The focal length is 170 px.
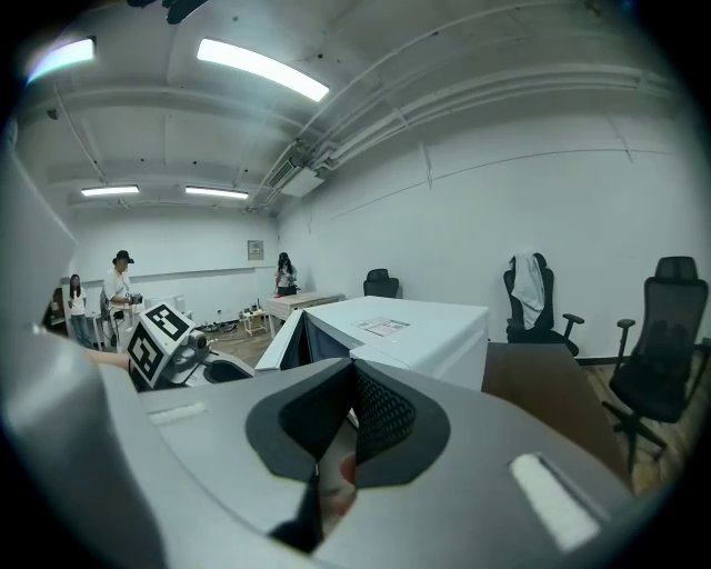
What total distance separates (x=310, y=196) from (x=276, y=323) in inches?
113.35

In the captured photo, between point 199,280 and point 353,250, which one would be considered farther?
point 199,280

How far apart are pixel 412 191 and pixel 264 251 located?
4.10 metres

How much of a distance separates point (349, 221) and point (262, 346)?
255.4 centimetres

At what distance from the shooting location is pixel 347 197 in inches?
108.09

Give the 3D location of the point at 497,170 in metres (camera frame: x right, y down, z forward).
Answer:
(1.488, -1.126, 1.284)

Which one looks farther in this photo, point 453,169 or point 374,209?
point 374,209

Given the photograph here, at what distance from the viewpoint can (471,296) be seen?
161.5 centimetres

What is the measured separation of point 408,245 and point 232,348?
319.7 cm

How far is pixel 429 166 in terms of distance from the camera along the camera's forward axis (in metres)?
1.78

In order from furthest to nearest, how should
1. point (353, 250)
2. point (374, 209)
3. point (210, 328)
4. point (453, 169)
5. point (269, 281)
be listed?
point (269, 281)
point (210, 328)
point (353, 250)
point (374, 209)
point (453, 169)

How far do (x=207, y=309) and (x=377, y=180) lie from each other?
15.188ft

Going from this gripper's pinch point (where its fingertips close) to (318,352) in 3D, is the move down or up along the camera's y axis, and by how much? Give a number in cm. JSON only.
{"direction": "down", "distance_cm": 18.8}

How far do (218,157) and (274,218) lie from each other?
2.48m

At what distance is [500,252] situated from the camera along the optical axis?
1.39m

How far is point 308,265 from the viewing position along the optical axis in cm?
365.5

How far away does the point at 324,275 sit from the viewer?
3.26 meters

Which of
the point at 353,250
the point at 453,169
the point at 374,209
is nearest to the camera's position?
the point at 453,169

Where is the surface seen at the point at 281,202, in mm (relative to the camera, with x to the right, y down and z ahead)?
(-2041, -2041, 4184)

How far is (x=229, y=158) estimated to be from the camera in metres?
2.27

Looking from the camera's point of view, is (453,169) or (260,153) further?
(260,153)

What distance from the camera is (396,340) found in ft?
0.72

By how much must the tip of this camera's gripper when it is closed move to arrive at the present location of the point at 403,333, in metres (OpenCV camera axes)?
(0.078, 0.032, 0.133)

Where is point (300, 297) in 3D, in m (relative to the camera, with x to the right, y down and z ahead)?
(-0.957, 0.346, 2.806)

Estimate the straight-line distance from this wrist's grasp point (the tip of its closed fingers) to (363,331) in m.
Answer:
0.17

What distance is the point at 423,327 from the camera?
255mm

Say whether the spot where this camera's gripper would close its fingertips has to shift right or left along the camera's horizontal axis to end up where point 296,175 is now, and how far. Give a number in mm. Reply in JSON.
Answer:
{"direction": "left", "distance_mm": 1035}
